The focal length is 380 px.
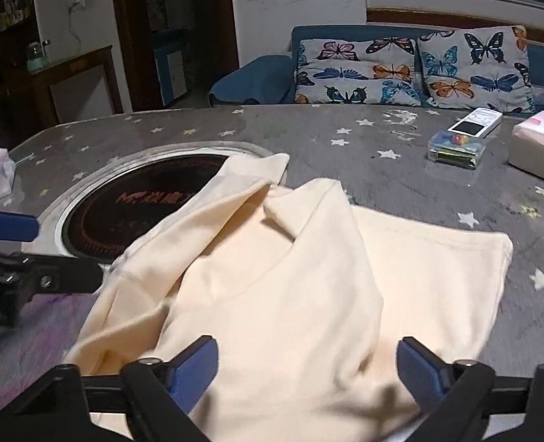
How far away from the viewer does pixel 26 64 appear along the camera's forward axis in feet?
7.51

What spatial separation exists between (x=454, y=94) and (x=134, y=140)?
1.61 metres

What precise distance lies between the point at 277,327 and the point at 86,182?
40.4 centimetres

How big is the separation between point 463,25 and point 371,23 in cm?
56.9

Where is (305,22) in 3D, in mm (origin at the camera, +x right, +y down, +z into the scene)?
(170, -1145, 1987)

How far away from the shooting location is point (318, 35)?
74.46 inches

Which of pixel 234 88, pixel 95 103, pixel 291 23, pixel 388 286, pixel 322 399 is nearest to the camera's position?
pixel 322 399

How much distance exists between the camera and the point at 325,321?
0.21 metres

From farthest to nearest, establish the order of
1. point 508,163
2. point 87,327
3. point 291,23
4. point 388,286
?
point 291,23, point 508,163, point 388,286, point 87,327

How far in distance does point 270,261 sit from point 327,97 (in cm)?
155.9

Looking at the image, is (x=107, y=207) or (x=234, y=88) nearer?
(x=107, y=207)

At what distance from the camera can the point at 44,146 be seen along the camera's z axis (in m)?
0.71

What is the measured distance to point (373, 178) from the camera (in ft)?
1.31

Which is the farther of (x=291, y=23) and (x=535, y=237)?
(x=291, y=23)

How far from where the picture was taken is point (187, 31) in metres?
3.47

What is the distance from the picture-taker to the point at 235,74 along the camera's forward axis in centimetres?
159.3

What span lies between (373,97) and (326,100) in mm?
221

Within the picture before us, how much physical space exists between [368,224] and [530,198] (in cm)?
19.7

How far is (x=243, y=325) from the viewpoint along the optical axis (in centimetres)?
20.7

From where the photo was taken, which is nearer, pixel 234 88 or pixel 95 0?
pixel 234 88

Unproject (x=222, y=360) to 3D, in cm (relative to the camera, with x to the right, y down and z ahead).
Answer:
(-2.6, 7.0, 18.5)

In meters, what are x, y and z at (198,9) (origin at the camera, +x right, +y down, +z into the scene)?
(-0.794, -2.184, 3.478)

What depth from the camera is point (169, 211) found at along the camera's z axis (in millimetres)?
399
